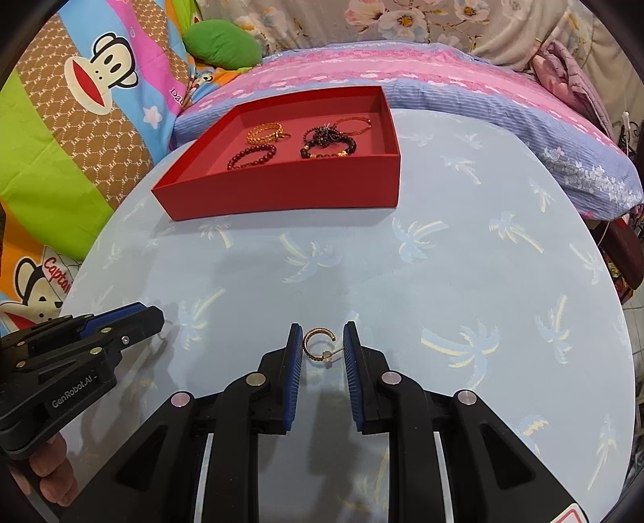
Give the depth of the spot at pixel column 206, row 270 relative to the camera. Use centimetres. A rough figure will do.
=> Close to 19 centimetres.
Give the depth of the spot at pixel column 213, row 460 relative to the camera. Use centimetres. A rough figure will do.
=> Close to 4 centimetres.
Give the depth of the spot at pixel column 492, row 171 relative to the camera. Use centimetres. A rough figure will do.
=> Close to 21 centimetres.
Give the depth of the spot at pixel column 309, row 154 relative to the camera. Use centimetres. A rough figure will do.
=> Close to 26 centimetres.
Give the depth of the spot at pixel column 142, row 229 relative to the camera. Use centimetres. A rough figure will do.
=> Close to 25 centimetres.
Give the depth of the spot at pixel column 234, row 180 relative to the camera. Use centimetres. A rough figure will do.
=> Close to 19 centimetres.
